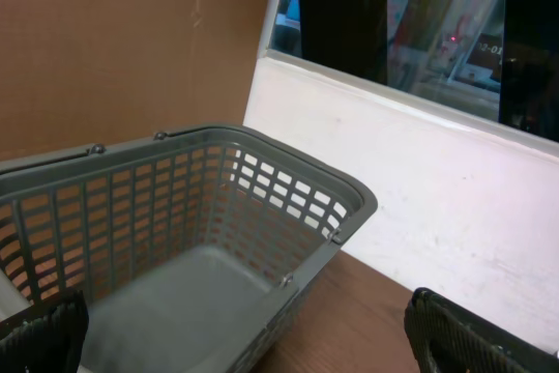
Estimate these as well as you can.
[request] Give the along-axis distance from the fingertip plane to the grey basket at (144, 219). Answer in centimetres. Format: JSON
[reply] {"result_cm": 36.6}
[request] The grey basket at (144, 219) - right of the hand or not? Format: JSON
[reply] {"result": false}
